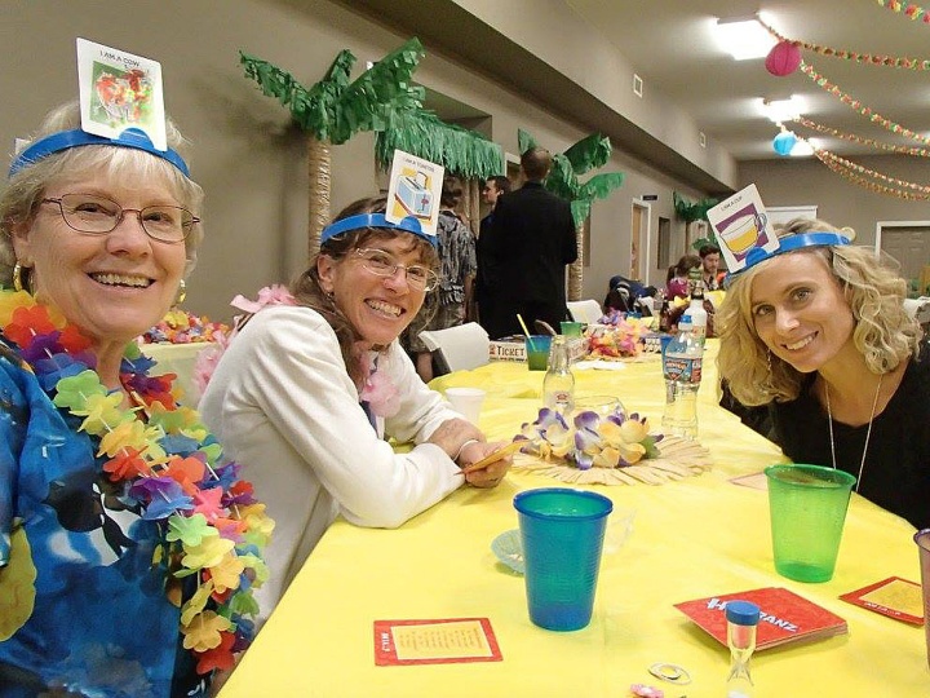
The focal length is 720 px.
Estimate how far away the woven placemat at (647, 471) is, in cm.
142.3
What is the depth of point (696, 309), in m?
3.332
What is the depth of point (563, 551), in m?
0.783
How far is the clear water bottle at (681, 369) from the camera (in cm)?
176.4
